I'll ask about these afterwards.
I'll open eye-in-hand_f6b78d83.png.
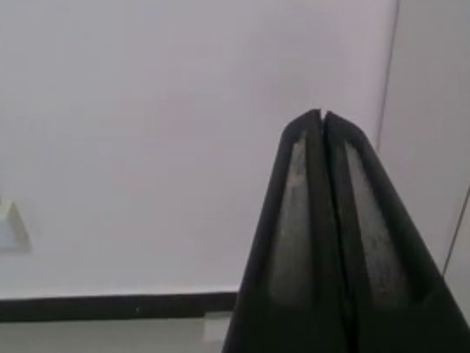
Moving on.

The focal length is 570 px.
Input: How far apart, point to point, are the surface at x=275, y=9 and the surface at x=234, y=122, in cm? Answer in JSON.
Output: {"estimate_cm": 17.9}
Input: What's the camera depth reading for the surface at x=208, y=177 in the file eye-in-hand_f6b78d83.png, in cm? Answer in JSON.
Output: {"estimate_cm": 86.4}
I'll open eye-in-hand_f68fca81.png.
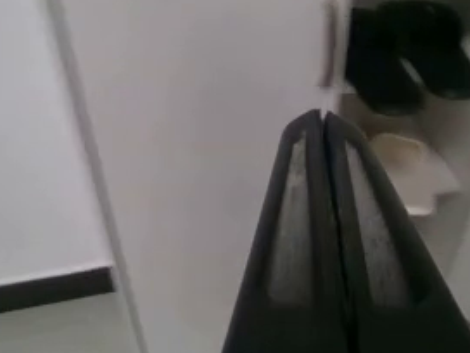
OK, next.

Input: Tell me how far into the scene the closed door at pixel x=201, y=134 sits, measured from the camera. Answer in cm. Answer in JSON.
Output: {"estimate_cm": 56.4}
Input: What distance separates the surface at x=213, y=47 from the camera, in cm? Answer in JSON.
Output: {"estimate_cm": 50.0}
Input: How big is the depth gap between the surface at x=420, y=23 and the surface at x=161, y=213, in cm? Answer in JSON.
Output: {"estimate_cm": 9.4}
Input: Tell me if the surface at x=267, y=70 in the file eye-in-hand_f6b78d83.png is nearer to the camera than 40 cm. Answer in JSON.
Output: {"estimate": false}
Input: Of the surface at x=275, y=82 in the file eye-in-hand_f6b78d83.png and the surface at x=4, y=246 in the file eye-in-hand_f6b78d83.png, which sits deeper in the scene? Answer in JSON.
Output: {"estimate": "surface at x=4, y=246 in the file eye-in-hand_f6b78d83.png"}
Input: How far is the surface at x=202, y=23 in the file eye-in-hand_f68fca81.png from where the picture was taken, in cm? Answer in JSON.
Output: {"estimate_cm": 48.2}
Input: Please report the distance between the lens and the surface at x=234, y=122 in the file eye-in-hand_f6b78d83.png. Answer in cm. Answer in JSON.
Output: {"estimate_cm": 78.7}
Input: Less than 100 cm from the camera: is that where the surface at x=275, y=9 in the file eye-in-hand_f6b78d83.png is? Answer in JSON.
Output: {"estimate": true}
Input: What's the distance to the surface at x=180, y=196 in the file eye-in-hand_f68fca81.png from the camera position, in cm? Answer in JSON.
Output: {"estimate_cm": 61.7}
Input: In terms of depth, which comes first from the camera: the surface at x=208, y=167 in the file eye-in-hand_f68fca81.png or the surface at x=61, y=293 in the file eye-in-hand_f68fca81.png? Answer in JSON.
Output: {"estimate": "surface at x=208, y=167 in the file eye-in-hand_f68fca81.png"}
